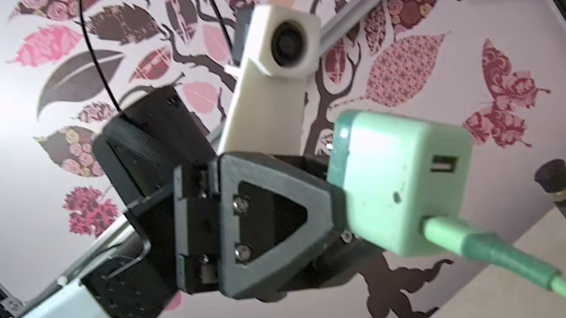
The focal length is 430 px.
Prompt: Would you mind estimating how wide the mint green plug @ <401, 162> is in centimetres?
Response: 5

